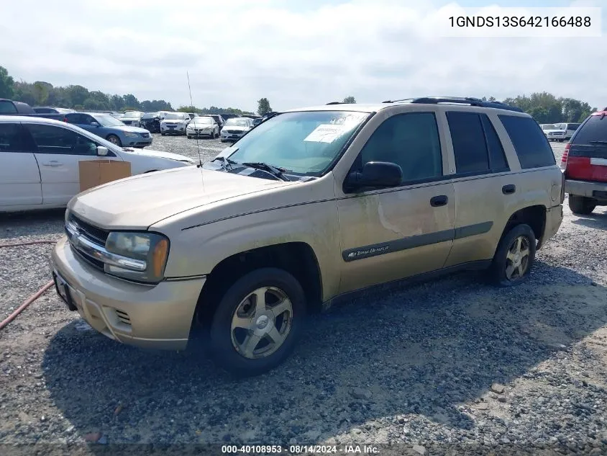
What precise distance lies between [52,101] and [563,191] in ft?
288

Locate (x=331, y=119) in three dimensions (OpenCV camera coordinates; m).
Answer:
(0.23, -0.89, 4.02)

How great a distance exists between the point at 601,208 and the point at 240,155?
8.86 metres

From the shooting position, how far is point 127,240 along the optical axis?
2.86 metres

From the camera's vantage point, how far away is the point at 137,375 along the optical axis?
3.26 meters

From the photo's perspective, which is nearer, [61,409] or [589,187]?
[61,409]

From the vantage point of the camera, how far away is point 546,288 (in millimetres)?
5092

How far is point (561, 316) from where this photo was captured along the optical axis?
443cm

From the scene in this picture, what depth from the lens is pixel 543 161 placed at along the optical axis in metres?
5.24

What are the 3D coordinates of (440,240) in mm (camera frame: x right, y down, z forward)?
(1153, 103, 4132)

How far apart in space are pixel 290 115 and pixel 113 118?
17.9 m

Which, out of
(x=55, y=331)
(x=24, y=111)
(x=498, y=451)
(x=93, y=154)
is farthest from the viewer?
(x=24, y=111)

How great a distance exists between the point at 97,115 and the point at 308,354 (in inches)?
750

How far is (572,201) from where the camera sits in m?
9.11

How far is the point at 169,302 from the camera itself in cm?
278

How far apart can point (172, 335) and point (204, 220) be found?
69 cm

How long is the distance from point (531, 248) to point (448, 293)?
3.73ft

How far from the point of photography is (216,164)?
14.1 feet

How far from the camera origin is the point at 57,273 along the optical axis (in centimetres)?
339

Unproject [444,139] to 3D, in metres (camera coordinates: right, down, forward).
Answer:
(1.22, -0.77, 4.25)

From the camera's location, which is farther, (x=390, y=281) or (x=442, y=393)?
(x=390, y=281)

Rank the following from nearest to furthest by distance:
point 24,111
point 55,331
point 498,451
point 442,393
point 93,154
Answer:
point 498,451
point 442,393
point 55,331
point 93,154
point 24,111

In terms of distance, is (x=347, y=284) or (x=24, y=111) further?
(x=24, y=111)
